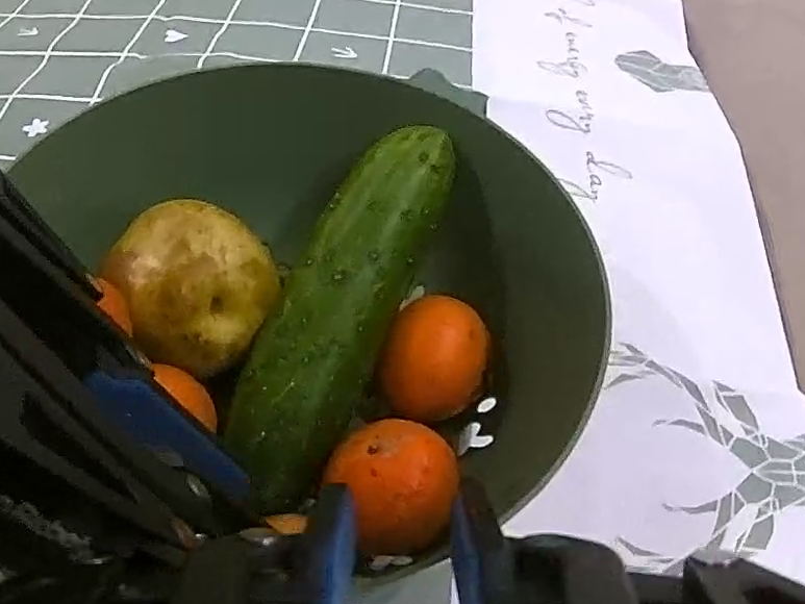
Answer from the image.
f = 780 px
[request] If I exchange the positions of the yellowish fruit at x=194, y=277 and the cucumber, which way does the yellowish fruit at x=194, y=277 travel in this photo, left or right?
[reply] right
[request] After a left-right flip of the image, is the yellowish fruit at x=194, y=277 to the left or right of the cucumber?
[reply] right
